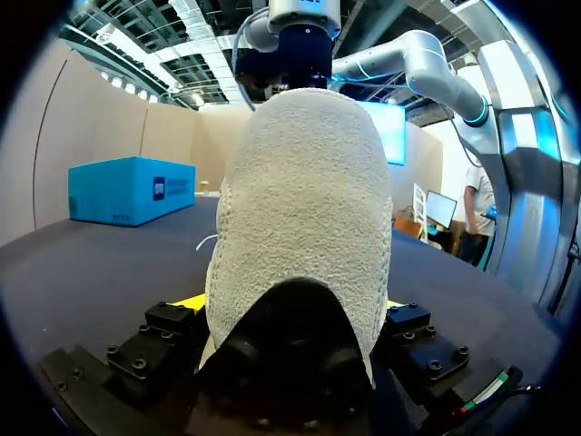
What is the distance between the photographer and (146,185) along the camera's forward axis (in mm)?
323

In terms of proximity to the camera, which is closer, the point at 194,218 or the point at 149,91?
the point at 194,218

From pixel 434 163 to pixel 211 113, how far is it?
3.290m

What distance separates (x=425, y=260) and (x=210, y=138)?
8.718ft

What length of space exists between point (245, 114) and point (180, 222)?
229.6 centimetres

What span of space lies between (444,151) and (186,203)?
346.1cm

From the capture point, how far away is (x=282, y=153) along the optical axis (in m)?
0.058

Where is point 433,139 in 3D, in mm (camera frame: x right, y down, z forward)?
(2176, -1252, 2084)

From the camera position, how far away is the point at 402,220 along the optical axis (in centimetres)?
156.9

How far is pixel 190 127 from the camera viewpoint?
7.177ft

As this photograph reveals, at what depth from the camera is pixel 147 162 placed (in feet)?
1.018

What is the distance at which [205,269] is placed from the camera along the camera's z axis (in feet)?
0.633

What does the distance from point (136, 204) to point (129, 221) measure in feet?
0.123

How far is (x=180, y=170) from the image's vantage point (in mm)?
492

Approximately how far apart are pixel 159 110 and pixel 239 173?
8.899ft

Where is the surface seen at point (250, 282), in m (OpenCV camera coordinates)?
(-0.012, 0.018, 0.055)

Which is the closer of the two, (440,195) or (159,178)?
(159,178)

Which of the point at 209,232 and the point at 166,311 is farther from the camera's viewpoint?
the point at 209,232

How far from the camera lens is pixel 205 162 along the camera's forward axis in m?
2.311

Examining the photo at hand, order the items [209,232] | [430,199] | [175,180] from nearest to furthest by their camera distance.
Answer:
[209,232] → [175,180] → [430,199]

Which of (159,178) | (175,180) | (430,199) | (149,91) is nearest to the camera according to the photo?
(159,178)

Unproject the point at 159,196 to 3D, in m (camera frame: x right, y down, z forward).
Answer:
(-0.313, -0.062, 0.385)

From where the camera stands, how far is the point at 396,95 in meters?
3.214
